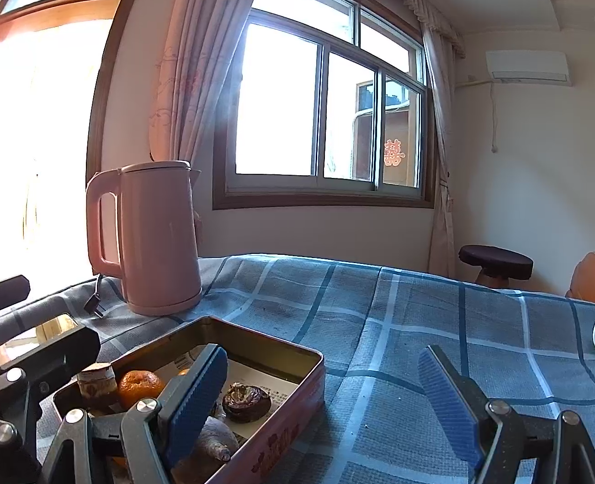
the spot at pixel (470, 262) range from camera: 1.75 m
the spot at pixel (399, 171)-the spot at pixel (319, 224) closer to camera: the spot at pixel (319, 224)
depth at the spot at pixel (366, 121): 1.77 m
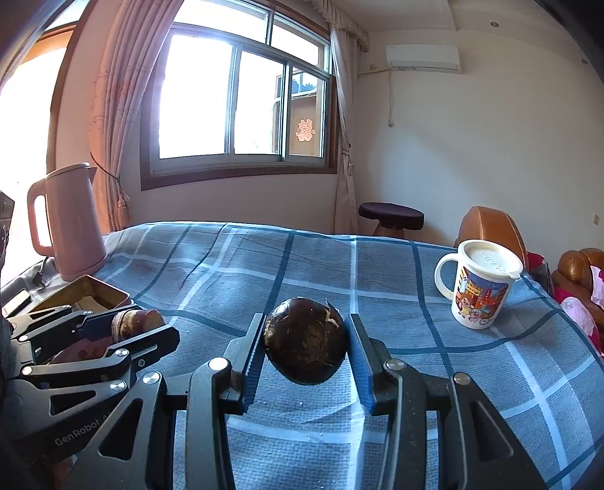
the spot at pixel (425, 109) range from camera: 1.72 m
the spot at pixel (237, 417)-the spot at pixel (348, 327) closer to camera: the spot at pixel (348, 327)
depth at the spot at pixel (261, 237): 0.39 m
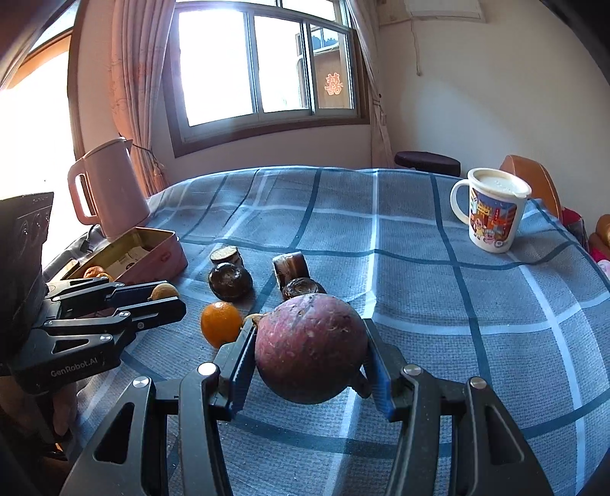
the spot at pixel (180, 286) range from camera: 0.25 m
the spot at pixel (292, 70)-the spot at pixel (446, 216) closer to camera: the spot at pixel (446, 216)
depth at the spot at pixel (430, 227): 0.31 m
